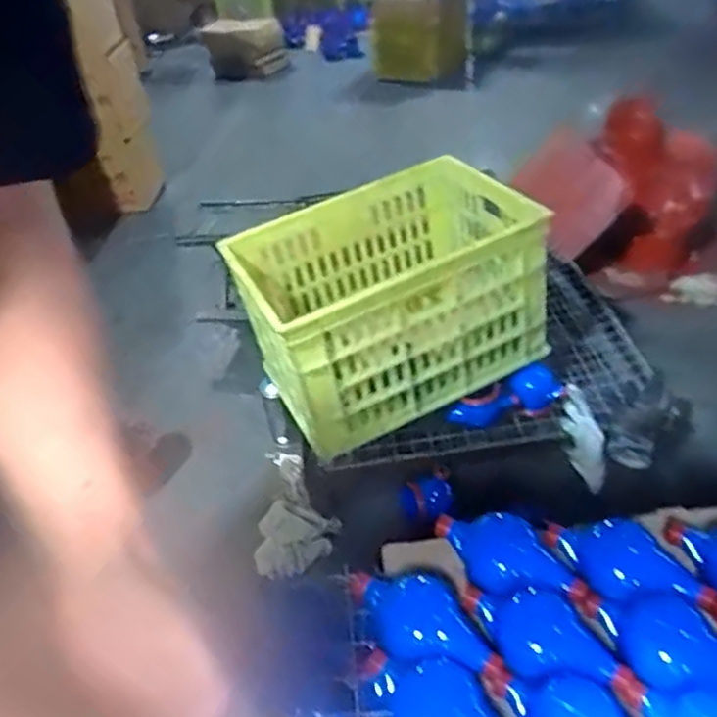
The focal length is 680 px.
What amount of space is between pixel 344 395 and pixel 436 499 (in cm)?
23.8

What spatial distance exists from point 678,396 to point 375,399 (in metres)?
0.662

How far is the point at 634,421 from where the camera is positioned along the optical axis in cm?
120.7

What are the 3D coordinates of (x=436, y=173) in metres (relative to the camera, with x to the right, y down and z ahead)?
(0.157, -0.373, 1.368)

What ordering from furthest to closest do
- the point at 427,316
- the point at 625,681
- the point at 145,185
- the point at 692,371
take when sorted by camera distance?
the point at 145,185, the point at 692,371, the point at 427,316, the point at 625,681

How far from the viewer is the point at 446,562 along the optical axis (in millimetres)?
762

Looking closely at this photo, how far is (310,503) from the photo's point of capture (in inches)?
50.95

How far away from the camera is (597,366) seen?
4.560 ft

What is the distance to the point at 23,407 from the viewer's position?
342 mm

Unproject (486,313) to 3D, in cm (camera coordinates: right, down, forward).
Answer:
(22.3, -7.8, 118.1)

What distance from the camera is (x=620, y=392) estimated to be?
1.335 meters

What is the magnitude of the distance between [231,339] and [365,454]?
68.6 cm

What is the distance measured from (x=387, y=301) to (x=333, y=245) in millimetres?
311

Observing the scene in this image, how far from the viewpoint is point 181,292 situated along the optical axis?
2.005m

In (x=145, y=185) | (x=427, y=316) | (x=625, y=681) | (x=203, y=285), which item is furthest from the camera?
(x=145, y=185)

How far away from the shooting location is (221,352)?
6.079 feet

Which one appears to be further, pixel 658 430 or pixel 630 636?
pixel 658 430

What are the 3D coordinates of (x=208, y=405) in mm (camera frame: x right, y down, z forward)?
(-386, 120, 1739)

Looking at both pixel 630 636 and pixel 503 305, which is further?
pixel 503 305

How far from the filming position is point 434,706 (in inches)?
23.18

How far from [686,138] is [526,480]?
3.609 feet

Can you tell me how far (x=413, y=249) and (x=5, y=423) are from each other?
1.183m
